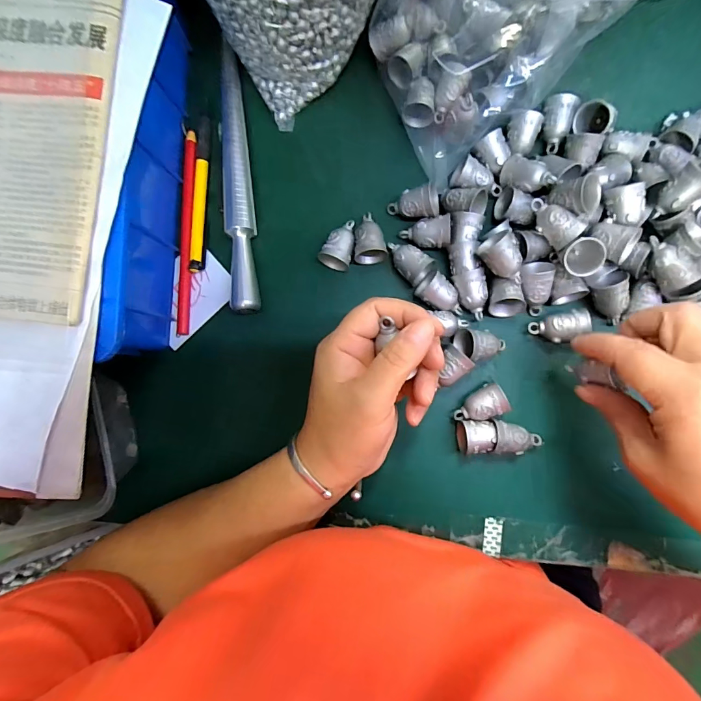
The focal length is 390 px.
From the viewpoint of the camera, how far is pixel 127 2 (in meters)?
0.226

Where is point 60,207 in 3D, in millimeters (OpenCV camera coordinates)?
(-163, -81, 220)

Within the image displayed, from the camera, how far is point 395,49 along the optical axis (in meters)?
0.293

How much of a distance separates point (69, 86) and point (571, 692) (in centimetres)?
39.0

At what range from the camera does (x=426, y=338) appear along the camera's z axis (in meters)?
0.210

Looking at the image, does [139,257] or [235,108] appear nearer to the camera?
[139,257]

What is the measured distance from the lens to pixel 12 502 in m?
0.253

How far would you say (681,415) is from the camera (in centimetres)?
18.2

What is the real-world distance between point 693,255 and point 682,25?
203 mm

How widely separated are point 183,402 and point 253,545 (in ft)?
0.464

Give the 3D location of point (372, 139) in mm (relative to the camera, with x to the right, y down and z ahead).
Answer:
(18, -172, 318)

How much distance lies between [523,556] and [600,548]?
0.179ft

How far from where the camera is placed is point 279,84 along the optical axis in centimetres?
30.4

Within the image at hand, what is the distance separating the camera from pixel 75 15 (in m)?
0.220

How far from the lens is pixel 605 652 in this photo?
188 mm

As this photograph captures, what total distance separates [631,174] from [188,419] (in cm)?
38.1

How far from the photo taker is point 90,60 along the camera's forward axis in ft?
0.725

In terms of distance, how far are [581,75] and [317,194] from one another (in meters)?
0.224

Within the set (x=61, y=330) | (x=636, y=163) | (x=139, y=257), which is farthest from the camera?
(x=636, y=163)

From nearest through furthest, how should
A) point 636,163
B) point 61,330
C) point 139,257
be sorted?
point 61,330 → point 139,257 → point 636,163

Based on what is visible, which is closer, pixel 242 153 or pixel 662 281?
pixel 662 281

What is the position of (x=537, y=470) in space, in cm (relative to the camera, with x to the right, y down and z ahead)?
(13.9, 8.9, 29.1)

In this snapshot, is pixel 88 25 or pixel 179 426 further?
pixel 179 426
